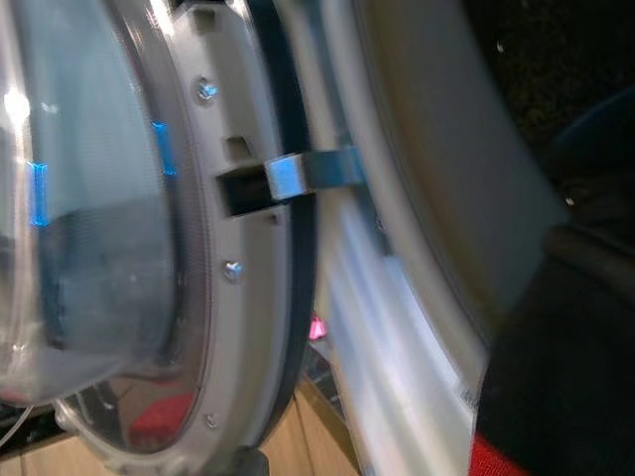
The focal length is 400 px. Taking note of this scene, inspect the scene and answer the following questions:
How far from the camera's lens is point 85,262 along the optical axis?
0.142 m

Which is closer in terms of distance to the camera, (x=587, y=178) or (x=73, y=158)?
(x=73, y=158)

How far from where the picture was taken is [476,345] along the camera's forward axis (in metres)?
0.141

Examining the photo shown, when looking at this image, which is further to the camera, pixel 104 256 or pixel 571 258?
pixel 104 256

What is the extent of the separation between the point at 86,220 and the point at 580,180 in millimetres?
204

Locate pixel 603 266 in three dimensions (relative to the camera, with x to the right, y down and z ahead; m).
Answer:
(0.069, 0.008, 0.097)

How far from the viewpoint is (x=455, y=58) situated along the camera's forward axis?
156 millimetres

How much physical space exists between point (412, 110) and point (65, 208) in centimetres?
12.3

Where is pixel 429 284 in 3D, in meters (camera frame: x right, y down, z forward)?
(0.041, 0.018, 0.149)

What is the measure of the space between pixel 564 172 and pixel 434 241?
3.48 inches

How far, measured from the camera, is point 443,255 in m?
0.146

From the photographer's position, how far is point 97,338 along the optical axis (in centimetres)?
15.8

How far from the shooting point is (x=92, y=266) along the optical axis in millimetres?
148

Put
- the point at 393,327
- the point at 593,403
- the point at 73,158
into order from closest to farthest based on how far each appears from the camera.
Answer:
the point at 593,403, the point at 73,158, the point at 393,327

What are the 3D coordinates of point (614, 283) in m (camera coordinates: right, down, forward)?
(0.071, 0.012, 0.096)

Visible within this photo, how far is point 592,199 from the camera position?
4.71 inches

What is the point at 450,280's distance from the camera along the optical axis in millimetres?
145

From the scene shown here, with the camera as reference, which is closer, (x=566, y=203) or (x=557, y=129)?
(x=566, y=203)

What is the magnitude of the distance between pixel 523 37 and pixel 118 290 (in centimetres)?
21.8

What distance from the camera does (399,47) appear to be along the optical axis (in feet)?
0.481

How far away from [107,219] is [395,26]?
12.1 centimetres

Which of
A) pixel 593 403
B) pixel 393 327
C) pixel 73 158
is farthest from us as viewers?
pixel 393 327
